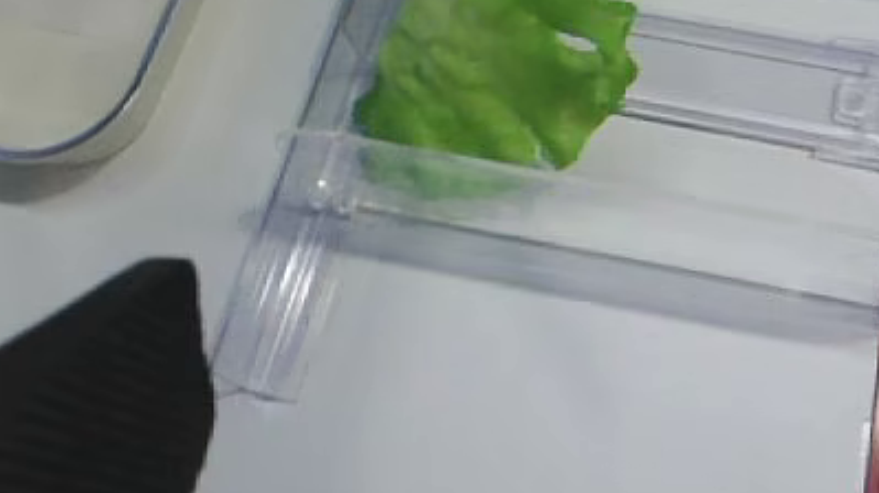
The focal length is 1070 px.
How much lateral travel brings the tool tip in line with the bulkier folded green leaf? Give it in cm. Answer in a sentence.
Compared with the fingertips, the bulkier folded green leaf sits off to the side by 2 centimeters left.

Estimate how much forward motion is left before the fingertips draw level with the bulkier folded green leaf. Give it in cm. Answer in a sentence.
The axial distance from the jaws to the bulkier folded green leaf is 16 centimeters.

